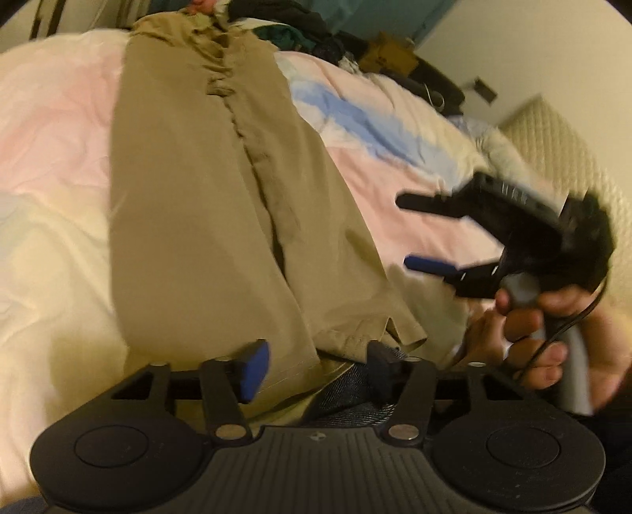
Q1. Quick one: depth of the spot at pixel column 527, row 469? Roughly is fine. Answer in a sentence.
A1. The camera depth at the spot at pixel column 527, row 469 is 4 cm.

Q2. How far back from the lens is the spot at pixel column 415, row 67? Roughly is fine. Answer in a sentence.
A2. In this image, the depth of the spot at pixel column 415, row 67 is roughly 134 cm.

Q3. Does the camera see the spot at pixel column 89, row 298 from a shorter distance than the spot at pixel column 386, row 86? True or false?
A3. true

Q4. Depth reading at the spot at pixel column 300, row 36? Roughly is fine. Answer in a sentence.
A4. The distance between the lens and the spot at pixel column 300, row 36 is 90 cm.

Q5. How far apart are the spot at pixel column 170, row 75 and the spot at pixel column 300, row 36 in real space, point to point? Roughly is fine. Answer in a sentence.
A5. The spot at pixel column 170, row 75 and the spot at pixel column 300, row 36 are 95 cm apart.

Q6. Give me the difference in range between the spot at pixel column 170, row 75 and the spot at pixel column 497, row 391, the first being farther. Roughly is fine. Answer in a sentence.
A6. The extra depth of the spot at pixel column 170, row 75 over the spot at pixel column 497, row 391 is 20 cm.

Q7. Report the point-to-point distance between the spot at pixel column 89, row 298 and the spot at pixel column 527, row 469. Roughly is fine. Answer in a sentence.
A7. Going straight from the spot at pixel column 89, row 298 to the spot at pixel column 527, row 469 covers 23 cm.

